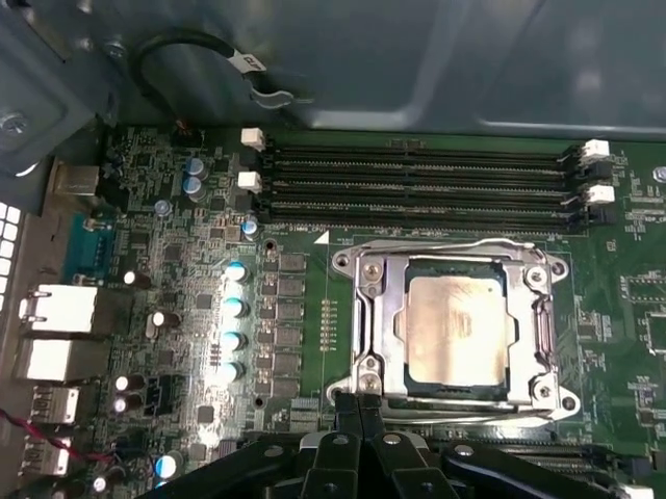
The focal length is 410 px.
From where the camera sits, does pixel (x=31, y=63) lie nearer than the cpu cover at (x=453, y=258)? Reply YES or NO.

YES

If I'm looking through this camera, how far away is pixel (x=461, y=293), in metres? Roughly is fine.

Close to 0.17 metres.

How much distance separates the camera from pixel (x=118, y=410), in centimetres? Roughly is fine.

About 16 centimetres.

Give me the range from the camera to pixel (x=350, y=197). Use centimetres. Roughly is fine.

Pixel (x=350, y=197) sits about 18 centimetres away.

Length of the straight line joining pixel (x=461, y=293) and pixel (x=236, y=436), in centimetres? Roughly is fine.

Roughly 11 centimetres in a straight line.

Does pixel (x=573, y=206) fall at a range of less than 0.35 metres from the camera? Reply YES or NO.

YES

